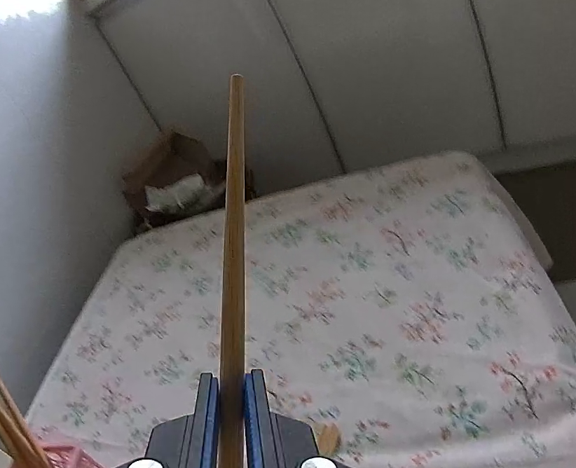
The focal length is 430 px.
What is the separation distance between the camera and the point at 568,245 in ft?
2.427

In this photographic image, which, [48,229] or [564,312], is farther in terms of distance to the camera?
[48,229]

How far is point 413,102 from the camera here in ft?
2.972

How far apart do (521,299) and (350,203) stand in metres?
0.259

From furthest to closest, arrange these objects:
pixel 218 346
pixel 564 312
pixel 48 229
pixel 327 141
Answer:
pixel 327 141 > pixel 48 229 > pixel 218 346 > pixel 564 312

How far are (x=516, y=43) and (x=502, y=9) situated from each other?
0.079 metres

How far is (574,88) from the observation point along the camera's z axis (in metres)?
0.785

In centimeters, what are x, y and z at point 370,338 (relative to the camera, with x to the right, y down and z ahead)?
(7.4, 9.0, 37.1)

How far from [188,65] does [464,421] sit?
925 mm

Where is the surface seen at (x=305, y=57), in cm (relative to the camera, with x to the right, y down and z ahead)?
(4.7, -38.6, 89.2)

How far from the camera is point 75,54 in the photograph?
82.2 centimetres

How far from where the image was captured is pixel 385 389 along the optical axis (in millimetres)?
325

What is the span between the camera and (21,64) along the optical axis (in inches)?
26.56

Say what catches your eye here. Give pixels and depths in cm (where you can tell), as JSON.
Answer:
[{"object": "pink basket", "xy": [61, 464]}, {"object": "wooden chopstick", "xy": [234, 253], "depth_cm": 13.2}, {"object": "floral tablecloth", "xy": [415, 324], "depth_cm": 36.5}]

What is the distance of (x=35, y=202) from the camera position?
26.35 inches

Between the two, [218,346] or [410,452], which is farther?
[218,346]

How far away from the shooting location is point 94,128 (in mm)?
845

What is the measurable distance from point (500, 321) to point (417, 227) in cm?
16.0
